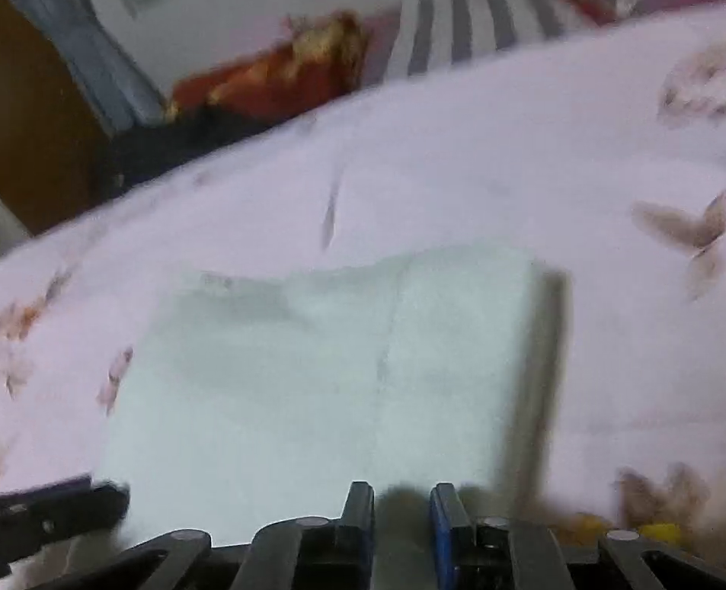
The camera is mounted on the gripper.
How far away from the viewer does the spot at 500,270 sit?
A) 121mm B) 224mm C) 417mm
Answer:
B
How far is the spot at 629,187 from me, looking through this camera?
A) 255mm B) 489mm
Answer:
A
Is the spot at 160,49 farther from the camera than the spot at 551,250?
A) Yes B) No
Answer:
A
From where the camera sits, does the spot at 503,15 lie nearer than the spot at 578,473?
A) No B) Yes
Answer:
A
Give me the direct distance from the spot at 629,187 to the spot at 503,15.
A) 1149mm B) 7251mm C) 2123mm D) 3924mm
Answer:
A
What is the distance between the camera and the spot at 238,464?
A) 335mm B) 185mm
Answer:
B
